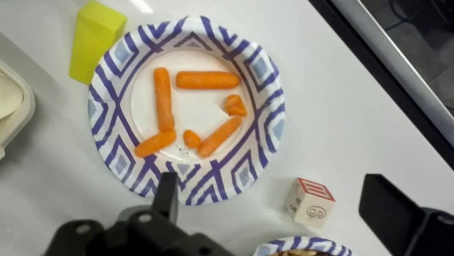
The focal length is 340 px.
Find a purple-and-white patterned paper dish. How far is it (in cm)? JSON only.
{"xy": [269, 92], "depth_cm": 25.2}
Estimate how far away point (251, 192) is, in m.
0.326
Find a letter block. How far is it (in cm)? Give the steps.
Position in the image: (311, 204)
Edge pixels: (288, 193), (329, 212)
Apparent size = √((329 − 288)² + (212 − 193)²) = 45 px
Physical size ≈ 3.9 cm
Depth = focal length × physical size / apparent size = 340 × 3.9 / 45 = 29.5 cm
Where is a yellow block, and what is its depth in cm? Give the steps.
Position in the image: (96, 39)
Edge pixels: (72, 78), (108, 7)
Apparent size = √((108 − 72)² + (78 − 7)²) = 80 px
Physical size ≈ 6.3 cm
Depth = focal length × physical size / apparent size = 340 × 6.3 / 80 = 26.8 cm
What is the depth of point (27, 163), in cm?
31.8
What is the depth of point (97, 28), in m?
0.254
